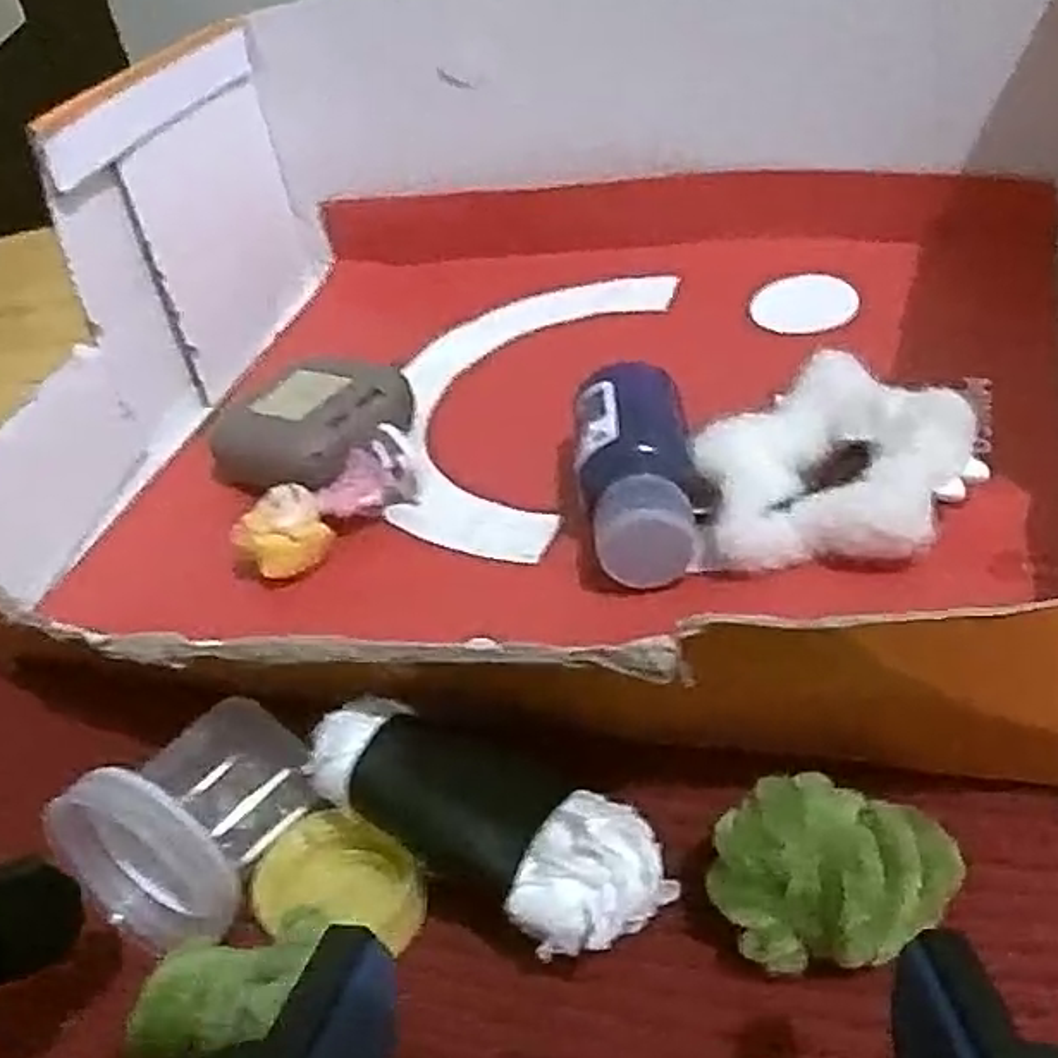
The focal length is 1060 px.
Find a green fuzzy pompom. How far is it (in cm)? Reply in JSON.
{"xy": [821, 874], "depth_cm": 15.7}
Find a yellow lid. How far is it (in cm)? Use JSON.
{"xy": [334, 867], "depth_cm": 18.0}
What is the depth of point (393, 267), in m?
0.360
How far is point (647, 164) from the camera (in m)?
0.316
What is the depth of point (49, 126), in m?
0.230
